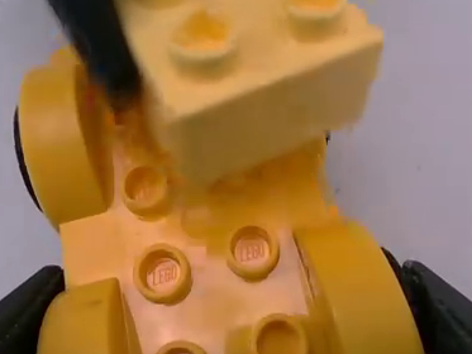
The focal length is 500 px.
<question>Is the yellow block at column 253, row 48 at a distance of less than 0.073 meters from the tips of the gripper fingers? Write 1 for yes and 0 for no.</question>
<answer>1</answer>
